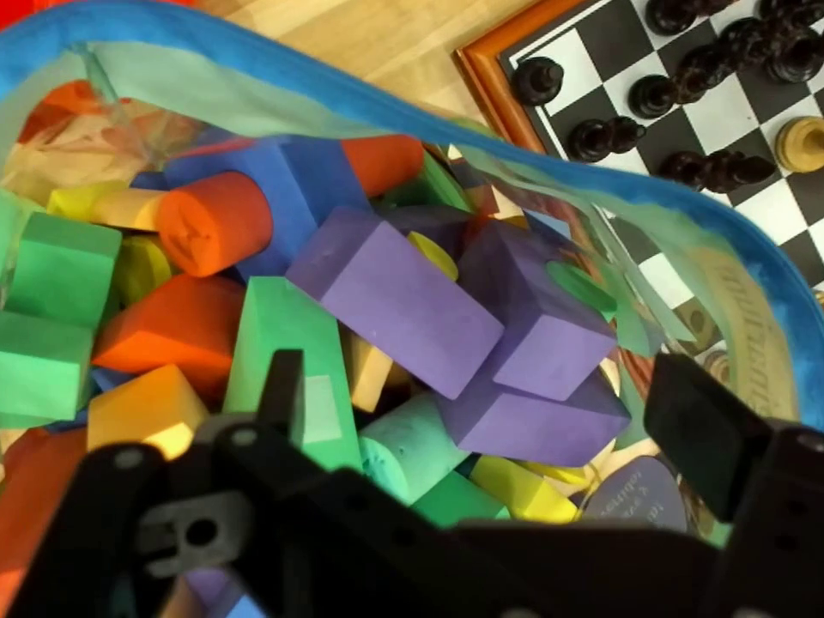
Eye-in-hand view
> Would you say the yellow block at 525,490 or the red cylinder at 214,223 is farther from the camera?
yellow block
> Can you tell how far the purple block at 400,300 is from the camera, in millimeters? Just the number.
227
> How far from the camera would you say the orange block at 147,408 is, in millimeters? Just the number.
241
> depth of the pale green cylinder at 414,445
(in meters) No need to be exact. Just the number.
0.26
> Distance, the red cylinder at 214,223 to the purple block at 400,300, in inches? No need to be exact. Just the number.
3
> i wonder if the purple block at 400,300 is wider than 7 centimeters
No.
